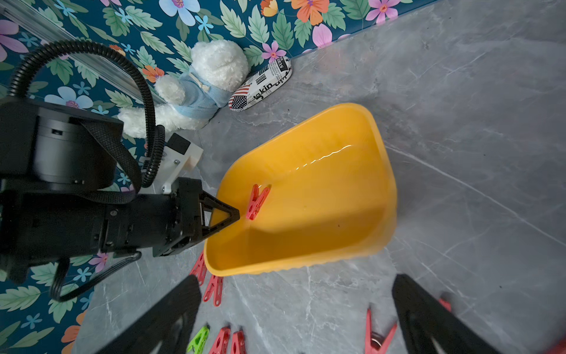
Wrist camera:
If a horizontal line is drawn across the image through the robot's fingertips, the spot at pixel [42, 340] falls below it.
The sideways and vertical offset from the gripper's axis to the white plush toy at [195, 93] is 206 millimetres to the left and 40 millimetres up.
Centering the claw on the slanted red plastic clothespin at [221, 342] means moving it 97 millimetres to the left and 230 millimetres down.
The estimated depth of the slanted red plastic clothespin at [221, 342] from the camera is 273 millimetres.
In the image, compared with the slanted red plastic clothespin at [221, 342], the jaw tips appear higher.
